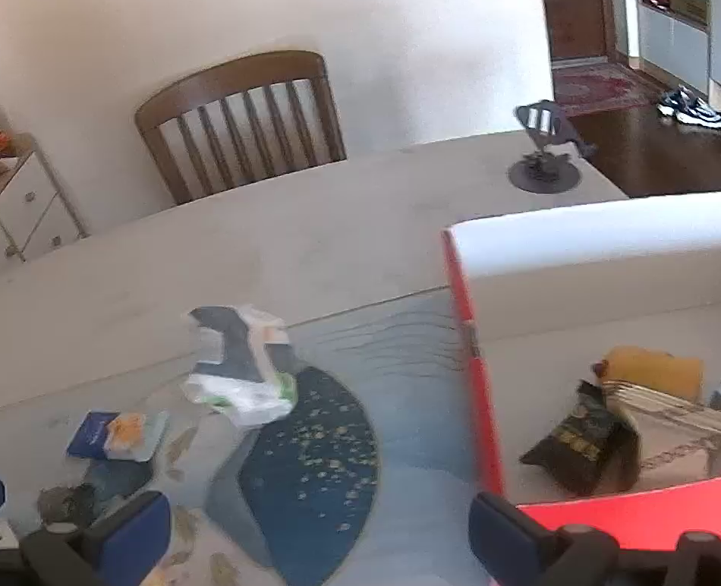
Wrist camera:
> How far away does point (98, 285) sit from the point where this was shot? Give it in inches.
approximately 25.2 in
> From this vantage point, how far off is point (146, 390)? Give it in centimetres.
approximately 47.7 cm
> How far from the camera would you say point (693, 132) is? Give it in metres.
approximately 2.153 m
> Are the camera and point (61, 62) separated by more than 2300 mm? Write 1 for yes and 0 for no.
0
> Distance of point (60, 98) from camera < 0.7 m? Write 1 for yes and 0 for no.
0
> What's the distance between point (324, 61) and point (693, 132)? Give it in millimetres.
approximately 1815 mm
